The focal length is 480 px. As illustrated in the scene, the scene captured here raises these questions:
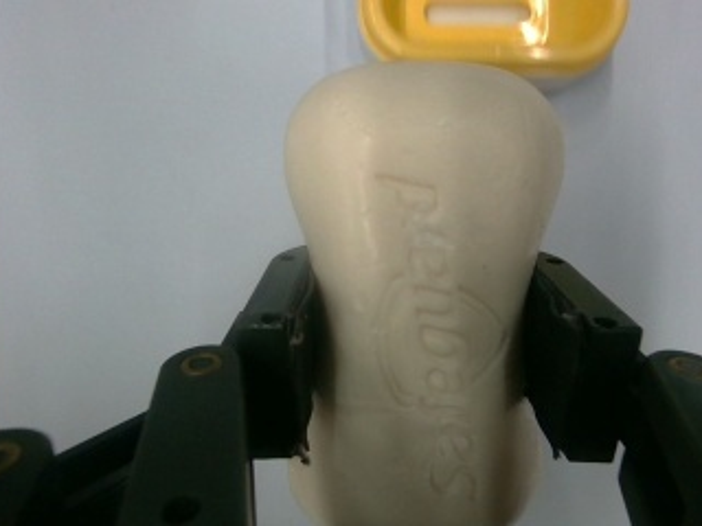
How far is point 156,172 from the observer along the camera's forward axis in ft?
0.660

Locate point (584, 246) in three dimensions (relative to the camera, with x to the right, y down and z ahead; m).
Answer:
(0.102, -0.007, 0.203)

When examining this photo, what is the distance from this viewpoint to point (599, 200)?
0.202 metres

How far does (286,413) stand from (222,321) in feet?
0.468

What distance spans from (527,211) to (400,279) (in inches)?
0.84

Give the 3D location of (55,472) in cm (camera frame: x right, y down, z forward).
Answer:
(-3.5, 2.5, 5.8)

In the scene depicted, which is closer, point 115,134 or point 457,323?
point 457,323

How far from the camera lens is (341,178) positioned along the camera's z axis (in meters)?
0.068

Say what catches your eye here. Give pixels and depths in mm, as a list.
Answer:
- cream soap bar (424, 296): 67 mm

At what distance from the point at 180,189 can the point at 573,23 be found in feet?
0.554

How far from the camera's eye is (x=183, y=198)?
0.662 ft

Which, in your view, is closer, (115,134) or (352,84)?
(352,84)

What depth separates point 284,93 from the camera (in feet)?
0.654

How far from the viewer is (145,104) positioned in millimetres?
200

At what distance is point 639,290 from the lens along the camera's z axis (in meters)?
0.204

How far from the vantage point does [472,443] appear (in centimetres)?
7.2

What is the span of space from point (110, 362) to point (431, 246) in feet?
0.607
